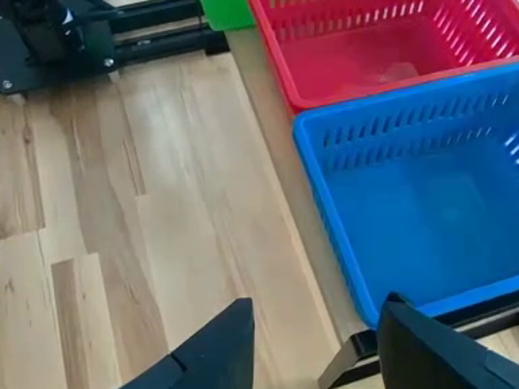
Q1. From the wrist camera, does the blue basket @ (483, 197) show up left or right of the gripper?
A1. right

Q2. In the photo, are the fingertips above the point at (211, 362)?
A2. yes

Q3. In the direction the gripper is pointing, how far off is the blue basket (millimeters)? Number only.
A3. 306

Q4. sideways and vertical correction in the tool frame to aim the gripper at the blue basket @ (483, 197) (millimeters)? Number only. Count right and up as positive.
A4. (180, -51)

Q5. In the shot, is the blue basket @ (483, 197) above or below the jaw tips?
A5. above

